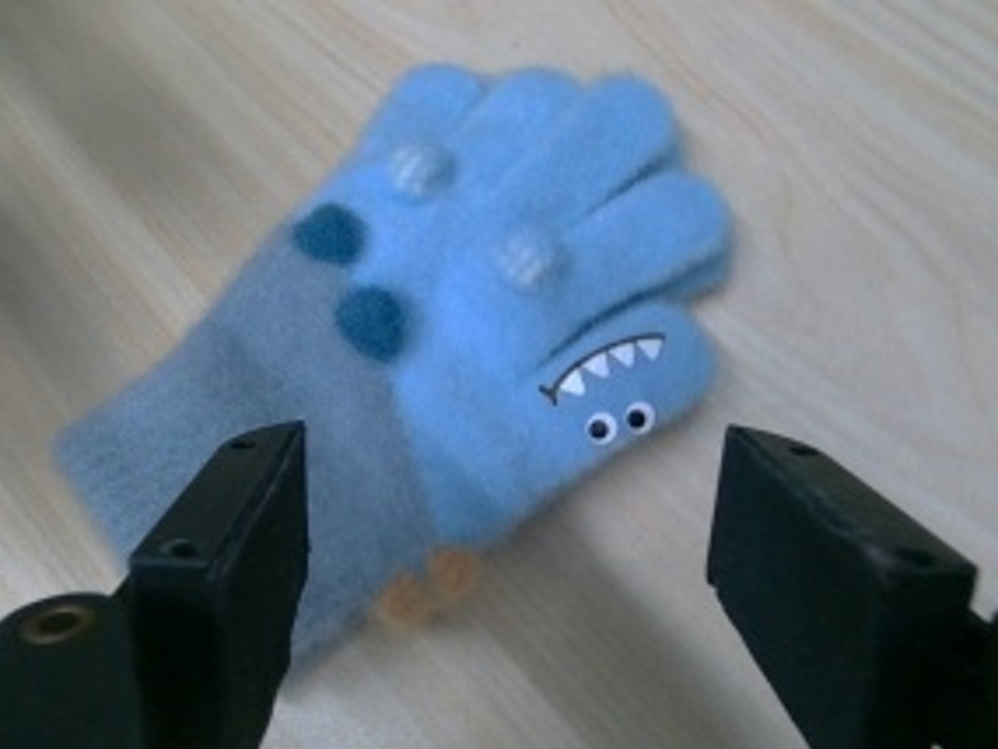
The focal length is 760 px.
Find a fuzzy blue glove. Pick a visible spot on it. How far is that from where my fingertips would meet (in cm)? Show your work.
Where the fingertips would meet: at (496, 478), depth: about 11.2 cm
Fuzzy blue glove: at (449, 323), depth: about 13.6 cm
Forward = object depth - fingertip depth = 13.6 - 11.2 = 2.4 cm
Right of the fingertips: about -0.6 cm
Down from the fingertips: about -2.6 cm
Distance = sqrt(forward^2 + right^2 + down^2) = sqrt(2.4^2 + (-0.6)^2 + (-2.6)^2) = 3.6 cm
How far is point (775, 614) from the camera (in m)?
0.084
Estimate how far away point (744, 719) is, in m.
0.131
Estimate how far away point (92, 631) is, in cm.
6.4
